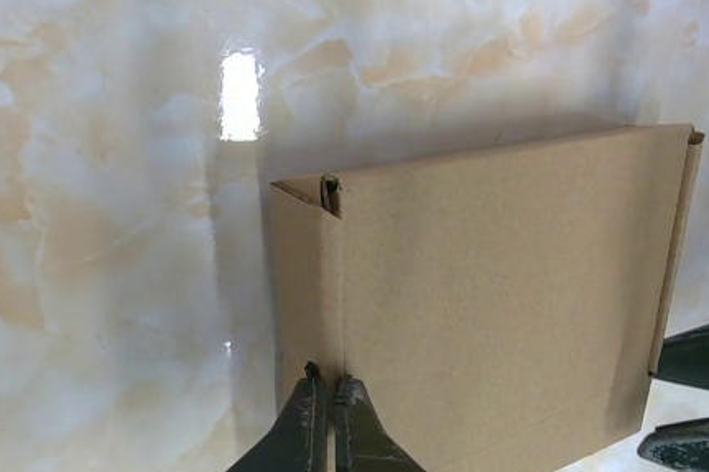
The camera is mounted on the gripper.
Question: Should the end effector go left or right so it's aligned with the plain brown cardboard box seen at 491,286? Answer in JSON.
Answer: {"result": "right"}

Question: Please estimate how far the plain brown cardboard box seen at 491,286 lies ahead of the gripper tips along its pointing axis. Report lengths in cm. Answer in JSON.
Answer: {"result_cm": 2.9}

